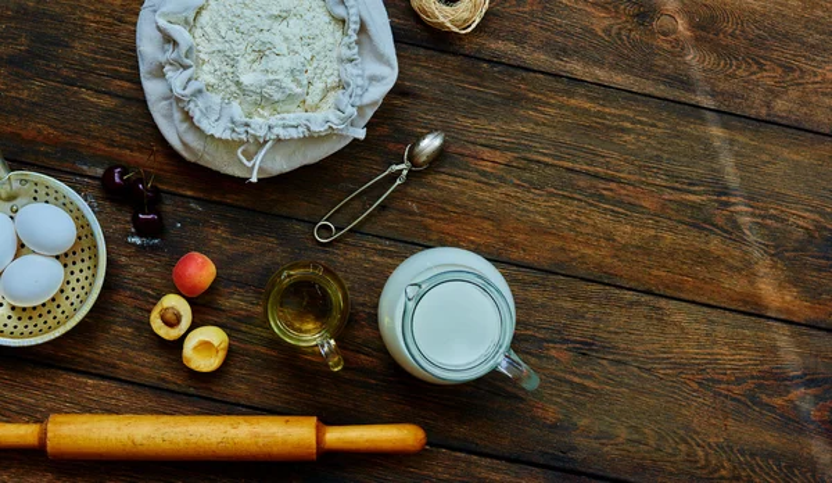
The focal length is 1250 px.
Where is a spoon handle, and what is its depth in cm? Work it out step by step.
Position in the image: (365, 214)
Edges: (316, 239), (409, 164)
Apparent size = √((409 − 316)² + (239 − 164)²) = 119 px
Real size ≈ 11.0 cm
Depth = focal length × real size ÷ apparent size = 1250 × 11.0 ÷ 119 = 115.5 cm
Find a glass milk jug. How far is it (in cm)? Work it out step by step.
Position in the image: (451, 319)
Edges: (393, 272), (537, 386)
Apparent size = √((537 − 393)² + (386 − 272)²) = 184 px
Real size ≈ 15.4 cm
Depth = focal length × real size ÷ apparent size = 1250 × 15.4 ÷ 184 = 104.6 cm
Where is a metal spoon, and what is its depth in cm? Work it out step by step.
Position in the image: (409, 163)
Edges: (316, 239), (444, 133)
Apparent size = √((444 − 316)² + (239 − 133)²) = 166 px
Real size ≈ 15.2 cm
Depth = focal length × real size ÷ apparent size = 1250 × 15.2 ÷ 166 = 114.5 cm
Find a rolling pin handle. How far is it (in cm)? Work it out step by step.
Position in the image: (372, 439)
Edges: (318, 440), (426, 439)
Apparent size = √((426 − 318)² + (440 − 439)²) = 108 px
Real size ≈ 9.6 cm
Depth = focal length × real size ÷ apparent size = 1250 × 9.6 ÷ 108 = 111.1 cm
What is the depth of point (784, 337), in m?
1.186
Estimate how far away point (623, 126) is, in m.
1.183
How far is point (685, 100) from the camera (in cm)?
119.0
